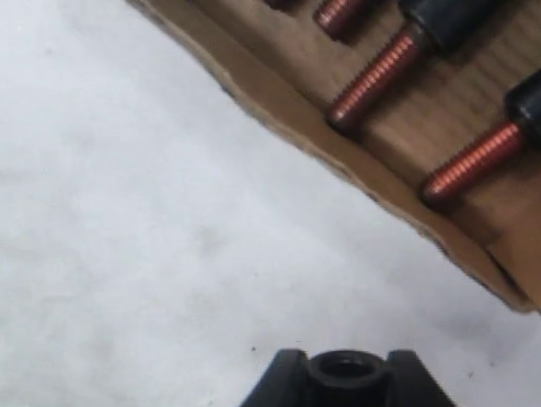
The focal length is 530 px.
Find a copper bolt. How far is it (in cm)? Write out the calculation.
Position in the image: (505, 142)
Opposite edges: (422, 199), (520, 129)
Apparent size = sqrt((520 - 422)^2 + (199 - 129)^2) = 120 px
True size ≈ 3.0 cm
Distance = focal length * true size / apparent size = 530 * 3.0 / 120 = 13.2 cm
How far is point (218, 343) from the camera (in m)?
0.17
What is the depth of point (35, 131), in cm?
15.7
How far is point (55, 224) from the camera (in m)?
0.16
